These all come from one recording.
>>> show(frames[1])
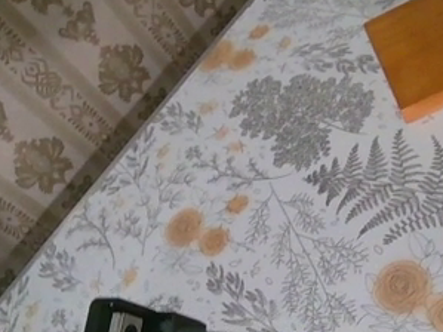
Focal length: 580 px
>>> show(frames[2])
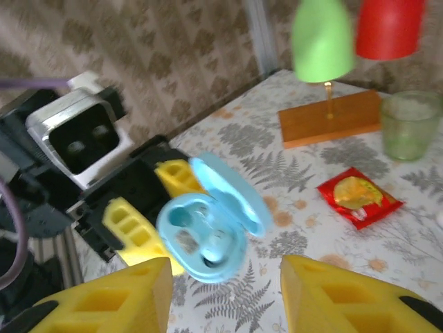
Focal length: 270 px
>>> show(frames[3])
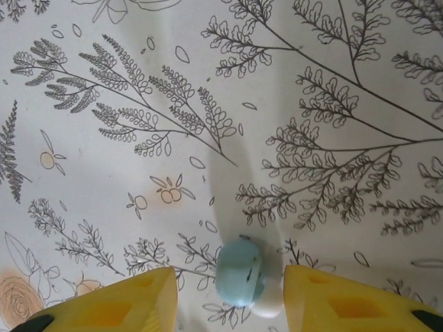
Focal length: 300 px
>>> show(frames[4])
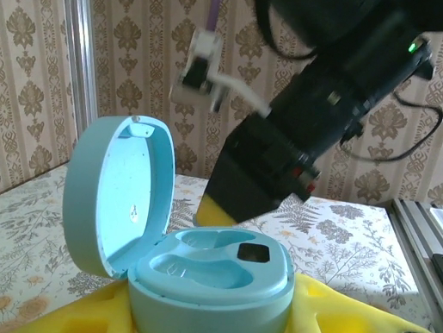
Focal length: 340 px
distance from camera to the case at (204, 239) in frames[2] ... 15.9cm
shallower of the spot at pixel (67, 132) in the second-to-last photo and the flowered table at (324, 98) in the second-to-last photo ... The flowered table at (324, 98) in the second-to-last photo
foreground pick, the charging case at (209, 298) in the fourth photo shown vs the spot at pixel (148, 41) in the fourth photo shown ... The charging case at (209, 298) in the fourth photo shown
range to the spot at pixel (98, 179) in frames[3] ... 12.5cm
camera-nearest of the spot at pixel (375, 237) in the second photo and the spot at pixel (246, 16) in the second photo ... The spot at pixel (375, 237) in the second photo
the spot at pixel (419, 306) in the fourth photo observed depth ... 41.4cm
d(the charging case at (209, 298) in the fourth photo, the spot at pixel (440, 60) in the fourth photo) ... 71.0cm
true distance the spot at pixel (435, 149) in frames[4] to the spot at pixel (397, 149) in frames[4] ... 6.6cm
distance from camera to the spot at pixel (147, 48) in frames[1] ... 72.0cm
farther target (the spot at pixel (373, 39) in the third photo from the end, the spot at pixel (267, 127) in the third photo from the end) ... The spot at pixel (267, 127) in the third photo from the end
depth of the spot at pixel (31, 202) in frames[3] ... 14.4cm
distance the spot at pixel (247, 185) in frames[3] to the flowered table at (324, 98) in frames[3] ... 3.6cm
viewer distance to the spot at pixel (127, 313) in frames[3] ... 7.1cm
